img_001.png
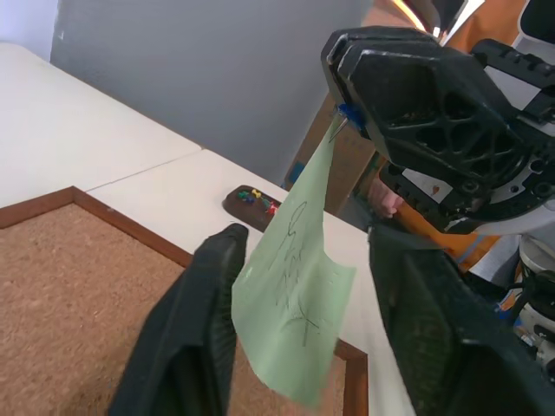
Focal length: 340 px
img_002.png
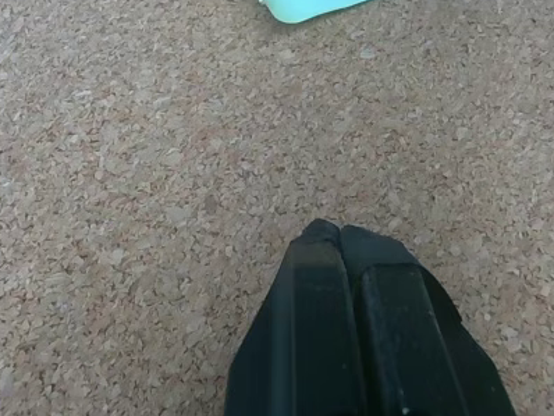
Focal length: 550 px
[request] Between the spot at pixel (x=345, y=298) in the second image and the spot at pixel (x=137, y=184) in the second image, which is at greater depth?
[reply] the spot at pixel (x=137, y=184) in the second image
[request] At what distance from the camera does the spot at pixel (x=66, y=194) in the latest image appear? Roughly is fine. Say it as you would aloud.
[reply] one hundred sixteen millimetres
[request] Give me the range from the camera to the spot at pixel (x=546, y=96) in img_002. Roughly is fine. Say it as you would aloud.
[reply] one hundred eighteen millimetres
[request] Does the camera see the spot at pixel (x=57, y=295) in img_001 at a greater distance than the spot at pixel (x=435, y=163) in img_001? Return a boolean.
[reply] true
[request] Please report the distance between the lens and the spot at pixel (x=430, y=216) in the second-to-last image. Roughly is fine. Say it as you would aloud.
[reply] one hundred forty millimetres
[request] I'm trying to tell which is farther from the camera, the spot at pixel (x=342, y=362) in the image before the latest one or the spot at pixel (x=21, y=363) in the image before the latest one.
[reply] the spot at pixel (x=342, y=362) in the image before the latest one
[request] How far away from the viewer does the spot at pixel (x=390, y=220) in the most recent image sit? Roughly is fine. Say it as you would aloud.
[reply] one hundred seven millimetres
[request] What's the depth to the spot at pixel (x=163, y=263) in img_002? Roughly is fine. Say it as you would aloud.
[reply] one hundred six millimetres
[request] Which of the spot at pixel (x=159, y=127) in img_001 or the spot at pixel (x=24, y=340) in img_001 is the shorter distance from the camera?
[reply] the spot at pixel (x=24, y=340) in img_001
